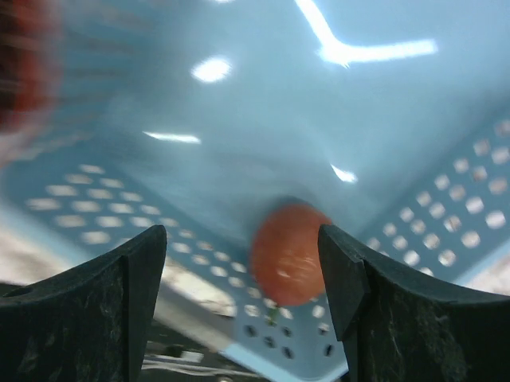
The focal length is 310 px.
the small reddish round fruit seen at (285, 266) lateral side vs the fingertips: Right.
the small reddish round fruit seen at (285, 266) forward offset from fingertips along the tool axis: 0.4 inches.
